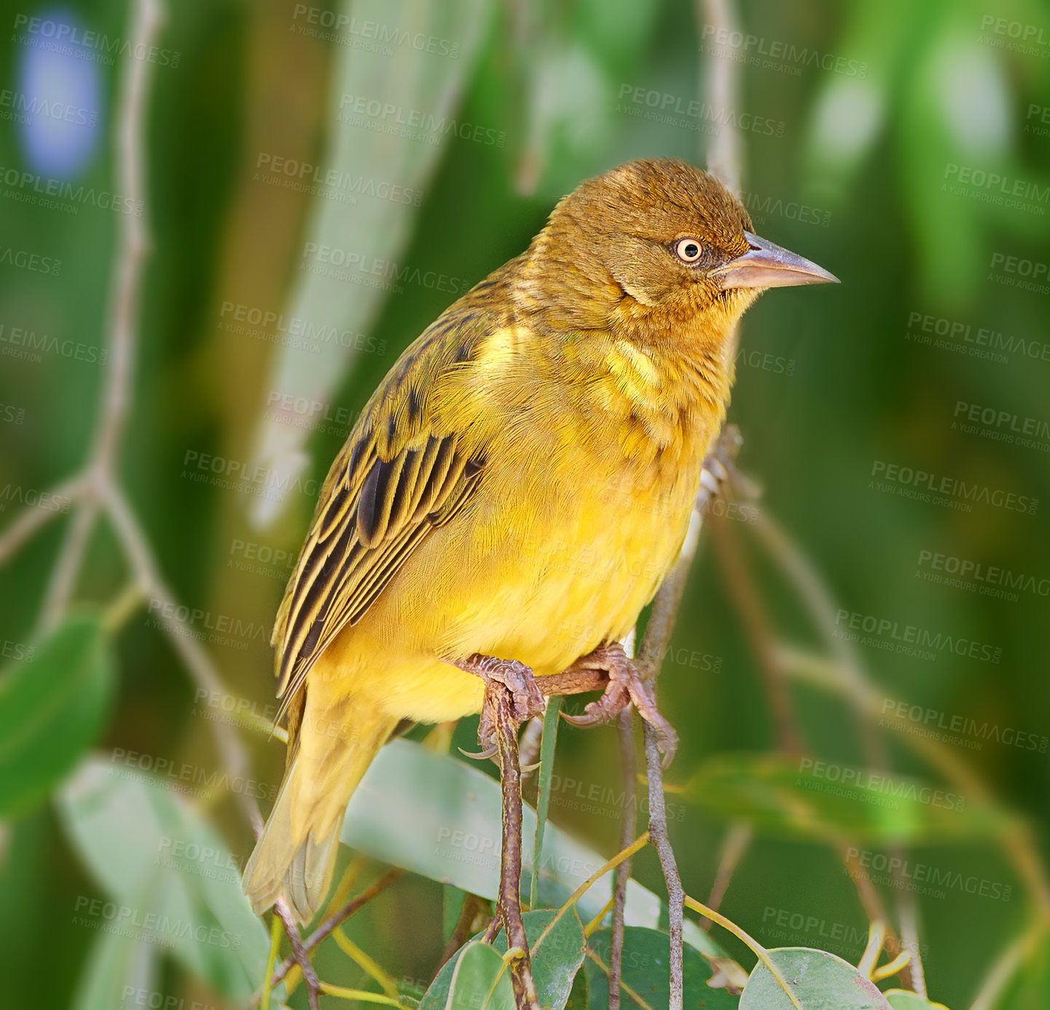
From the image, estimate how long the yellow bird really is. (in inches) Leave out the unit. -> 6.1
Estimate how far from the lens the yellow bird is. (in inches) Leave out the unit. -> 11.1
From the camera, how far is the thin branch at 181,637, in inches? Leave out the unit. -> 13.2
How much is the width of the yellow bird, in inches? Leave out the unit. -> 2.4
